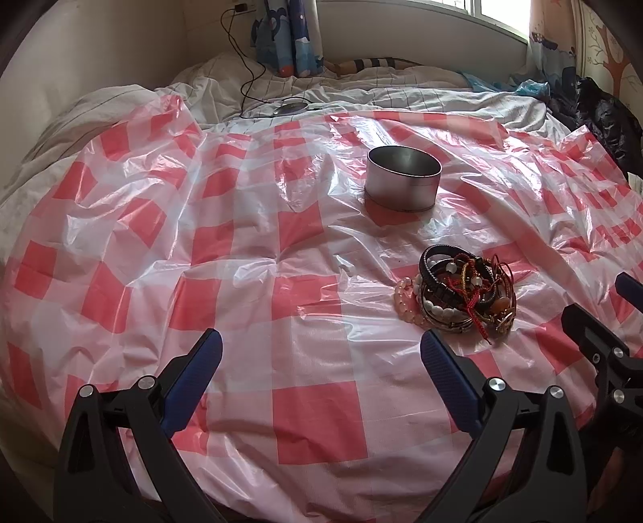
Nearer to camera: point (346, 68), or point (237, 191)?
point (237, 191)
Work out how far point (488, 297) is from the camera's viewpoint.
17.6 cm
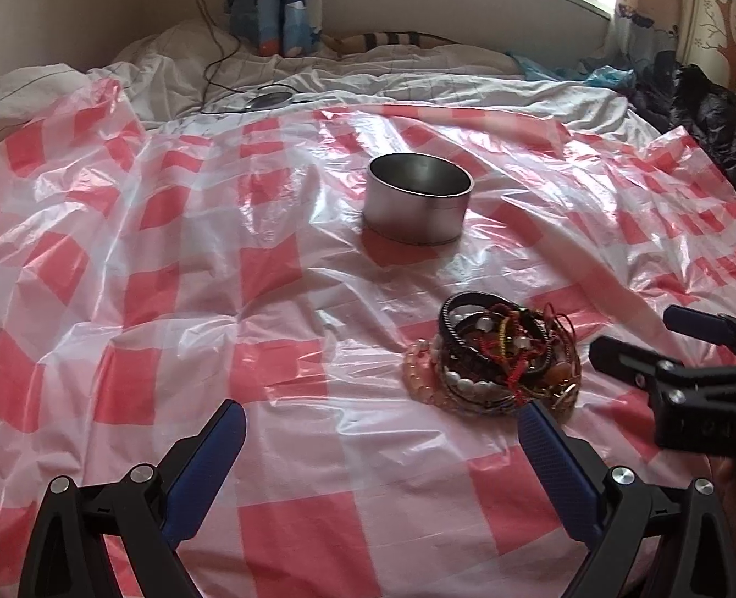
Nearer to camera: point (483, 176), or point (246, 507)?
point (246, 507)
Work out how far point (565, 48) is from the camera's viewpoint.
89.6 cm
